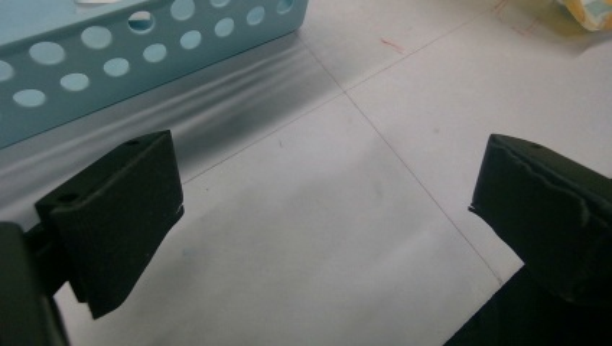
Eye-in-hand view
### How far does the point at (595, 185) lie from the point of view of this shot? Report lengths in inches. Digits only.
2.4

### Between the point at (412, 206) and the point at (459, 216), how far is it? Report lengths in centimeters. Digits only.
2.2

